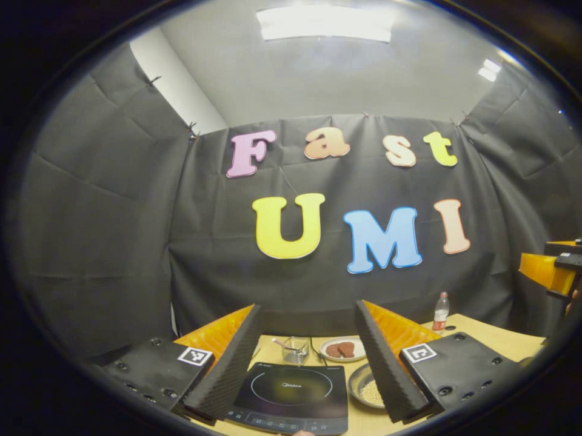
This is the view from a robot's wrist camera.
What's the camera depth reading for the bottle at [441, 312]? Around 54.9cm
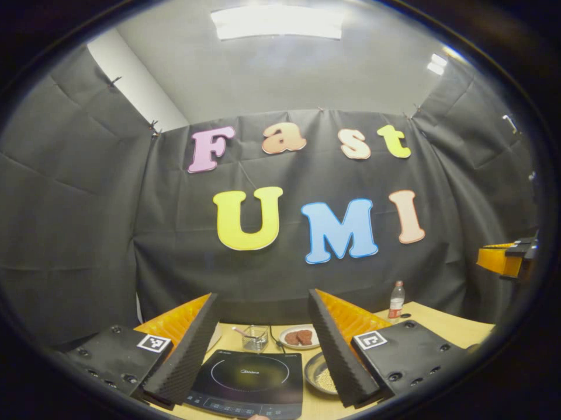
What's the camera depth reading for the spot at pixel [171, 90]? Around 201.8cm
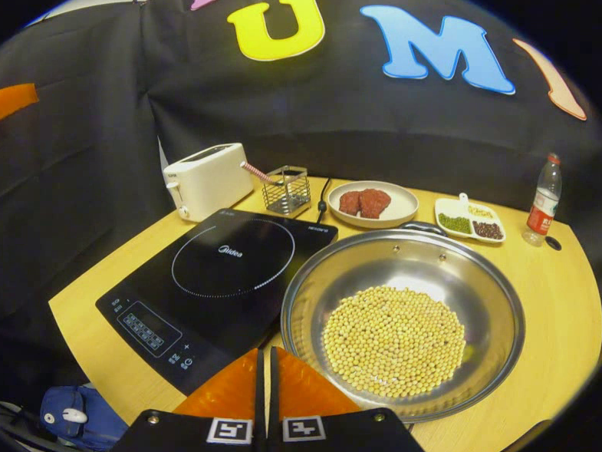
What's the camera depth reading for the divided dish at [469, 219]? Around 45.4cm
